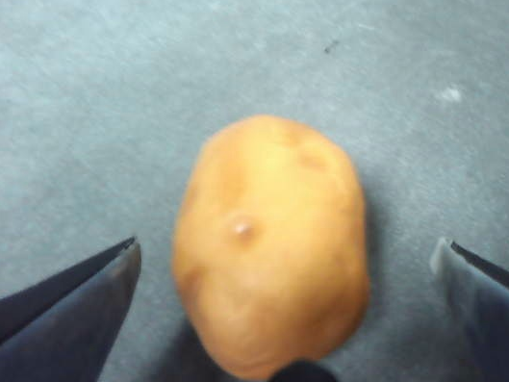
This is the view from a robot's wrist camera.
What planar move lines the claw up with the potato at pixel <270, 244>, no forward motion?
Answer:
left 0.7 cm, then up 1.0 cm
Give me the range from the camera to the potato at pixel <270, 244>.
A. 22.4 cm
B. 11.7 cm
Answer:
B. 11.7 cm
